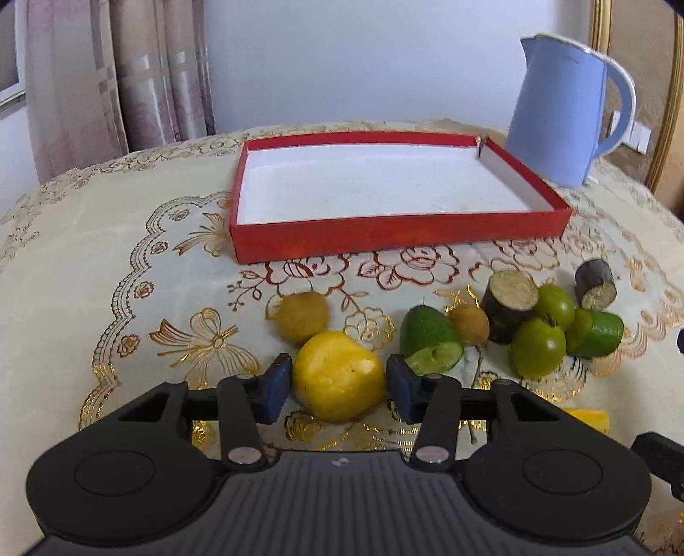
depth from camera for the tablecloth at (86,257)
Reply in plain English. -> 23.4 centimeters.
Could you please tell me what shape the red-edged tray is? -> Rectangular
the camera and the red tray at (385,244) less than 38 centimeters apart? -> Yes.
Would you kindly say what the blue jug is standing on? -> The table with the patterned cloth
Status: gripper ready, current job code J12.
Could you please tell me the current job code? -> The current job code is J12.
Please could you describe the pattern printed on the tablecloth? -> Flowers and scrolling lines
